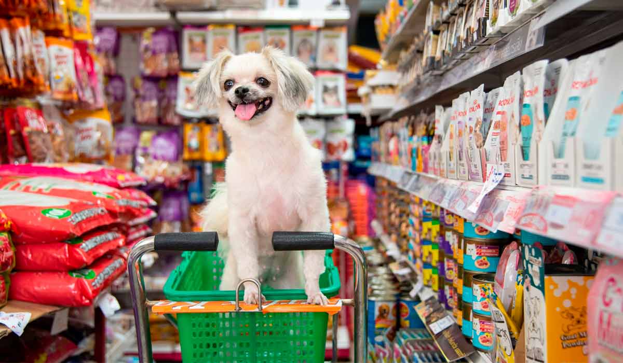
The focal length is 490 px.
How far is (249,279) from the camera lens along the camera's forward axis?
1.28m

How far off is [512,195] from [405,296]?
1.68m

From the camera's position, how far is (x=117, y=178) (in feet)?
8.54

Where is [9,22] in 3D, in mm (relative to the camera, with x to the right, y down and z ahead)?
(-1374, -724, 2207)

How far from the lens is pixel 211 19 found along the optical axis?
4238 mm

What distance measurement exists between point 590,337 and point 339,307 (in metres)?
0.66

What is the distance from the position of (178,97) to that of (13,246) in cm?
272

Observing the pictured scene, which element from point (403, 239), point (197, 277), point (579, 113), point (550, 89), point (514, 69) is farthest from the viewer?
point (403, 239)

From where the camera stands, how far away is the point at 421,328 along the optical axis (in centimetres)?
252

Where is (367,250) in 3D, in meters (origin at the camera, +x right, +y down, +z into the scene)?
(0.42, 0.52, 3.64)

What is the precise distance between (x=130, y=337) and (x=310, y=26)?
9.75ft

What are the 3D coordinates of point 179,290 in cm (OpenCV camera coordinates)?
(-44, 36, 162)

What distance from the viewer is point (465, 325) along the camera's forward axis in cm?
154

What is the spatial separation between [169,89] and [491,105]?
364 centimetres

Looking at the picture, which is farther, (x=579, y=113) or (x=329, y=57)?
(x=329, y=57)

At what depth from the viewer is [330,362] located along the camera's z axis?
1.69 metres

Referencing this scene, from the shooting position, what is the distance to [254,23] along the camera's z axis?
14.5ft

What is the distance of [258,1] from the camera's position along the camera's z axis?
13.7 feet

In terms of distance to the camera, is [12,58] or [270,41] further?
[270,41]

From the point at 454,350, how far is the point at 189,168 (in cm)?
343

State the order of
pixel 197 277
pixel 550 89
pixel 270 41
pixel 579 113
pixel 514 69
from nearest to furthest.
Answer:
pixel 579 113 < pixel 550 89 < pixel 514 69 < pixel 197 277 < pixel 270 41

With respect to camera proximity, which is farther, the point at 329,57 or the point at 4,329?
the point at 329,57

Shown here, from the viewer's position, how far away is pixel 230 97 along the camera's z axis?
1737mm
